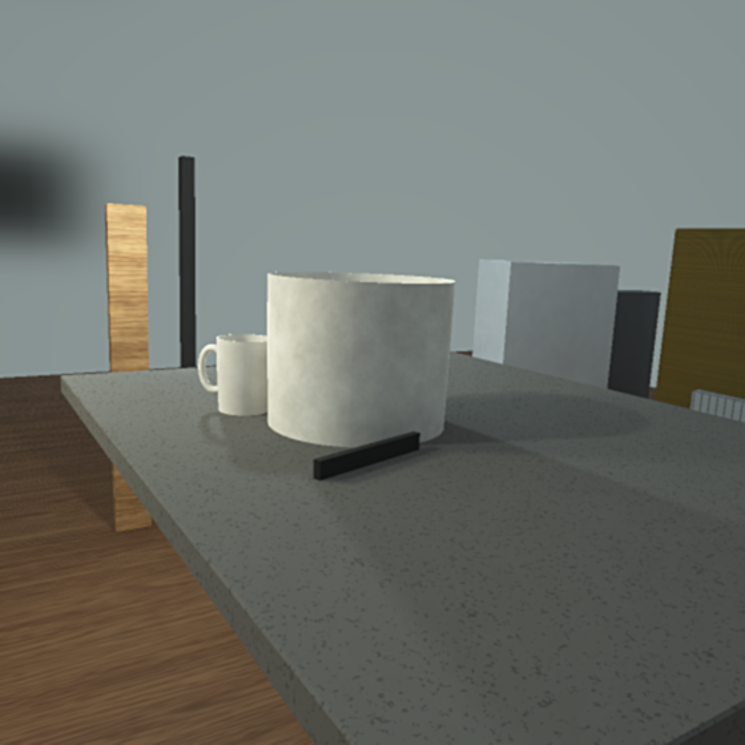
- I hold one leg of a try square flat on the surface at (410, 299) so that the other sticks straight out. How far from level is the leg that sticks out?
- About 0°.
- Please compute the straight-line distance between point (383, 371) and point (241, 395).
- About 23 cm.
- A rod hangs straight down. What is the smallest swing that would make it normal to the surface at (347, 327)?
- About 89°.
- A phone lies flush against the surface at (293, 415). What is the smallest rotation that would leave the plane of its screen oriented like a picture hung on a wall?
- About 1°.
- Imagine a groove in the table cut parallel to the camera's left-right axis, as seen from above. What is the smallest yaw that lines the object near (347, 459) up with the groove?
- About 48°.
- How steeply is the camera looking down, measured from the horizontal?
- About 11°.
